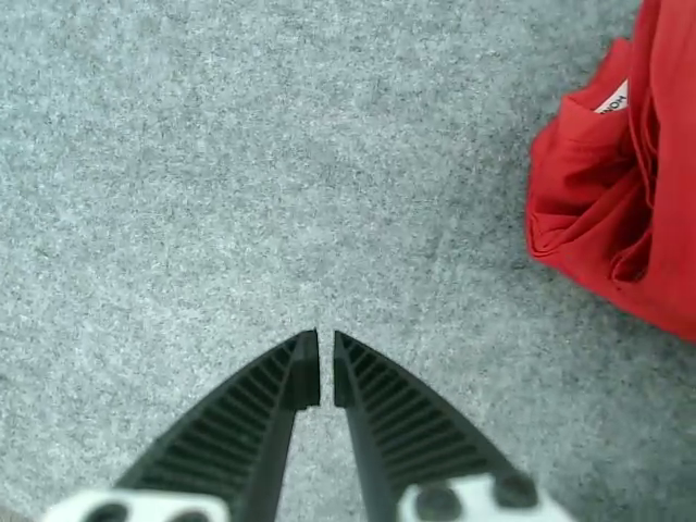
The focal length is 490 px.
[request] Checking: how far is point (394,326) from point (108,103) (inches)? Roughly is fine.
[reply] Approx. 8 inches.
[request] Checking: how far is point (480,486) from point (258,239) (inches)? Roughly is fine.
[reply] Approx. 8 inches.
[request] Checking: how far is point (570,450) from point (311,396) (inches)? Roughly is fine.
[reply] Approx. 8 inches.
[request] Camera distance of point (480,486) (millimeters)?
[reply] Approx. 77 millimeters.
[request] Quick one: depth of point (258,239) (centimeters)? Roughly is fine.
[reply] Approx. 27 centimeters.
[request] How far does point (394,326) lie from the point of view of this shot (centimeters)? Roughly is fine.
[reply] Approx. 26 centimeters.
